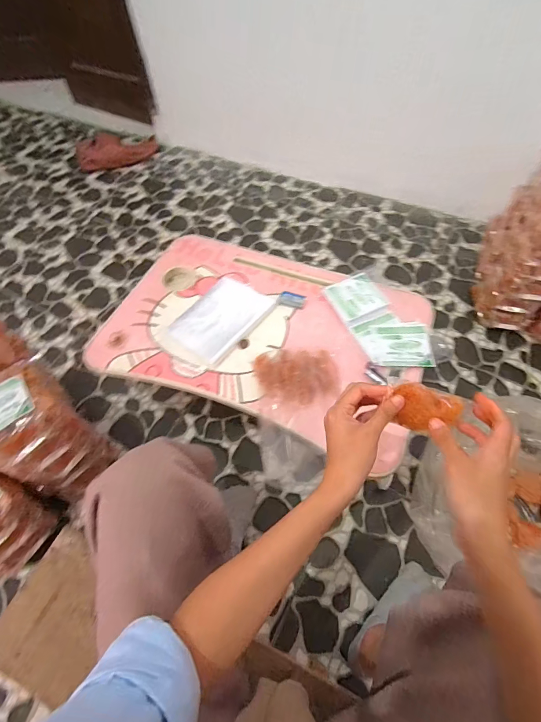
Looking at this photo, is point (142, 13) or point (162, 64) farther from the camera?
point (162, 64)

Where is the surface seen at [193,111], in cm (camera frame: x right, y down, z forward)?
(-30.8, -99.5, 138.7)

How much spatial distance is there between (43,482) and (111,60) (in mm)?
1781

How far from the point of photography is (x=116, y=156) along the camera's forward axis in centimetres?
138.7

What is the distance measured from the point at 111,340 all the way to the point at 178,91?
3.903ft

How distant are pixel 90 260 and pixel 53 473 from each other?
0.75 metres

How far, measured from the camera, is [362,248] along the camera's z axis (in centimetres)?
110.9

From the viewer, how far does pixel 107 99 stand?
5.273 feet

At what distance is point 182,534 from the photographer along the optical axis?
14.65 inches

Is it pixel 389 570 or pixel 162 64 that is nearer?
pixel 389 570

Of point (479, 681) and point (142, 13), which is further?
point (142, 13)

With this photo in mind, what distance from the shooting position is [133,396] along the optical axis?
866 millimetres

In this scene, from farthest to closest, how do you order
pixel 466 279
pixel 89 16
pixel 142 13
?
1. pixel 89 16
2. pixel 142 13
3. pixel 466 279

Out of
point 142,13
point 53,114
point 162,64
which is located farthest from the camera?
point 53,114

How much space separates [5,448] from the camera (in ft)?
1.70

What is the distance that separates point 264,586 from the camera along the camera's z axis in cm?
31.1

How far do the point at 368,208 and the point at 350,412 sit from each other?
1060mm

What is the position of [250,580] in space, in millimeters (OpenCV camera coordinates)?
(-18, 197, 311)

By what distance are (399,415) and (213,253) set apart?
581 millimetres

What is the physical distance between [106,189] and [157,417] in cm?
94.6

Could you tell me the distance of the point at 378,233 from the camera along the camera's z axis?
1.14 m

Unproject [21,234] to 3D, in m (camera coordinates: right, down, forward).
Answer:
(-0.829, -0.421, 1.157)

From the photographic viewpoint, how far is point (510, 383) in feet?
2.80
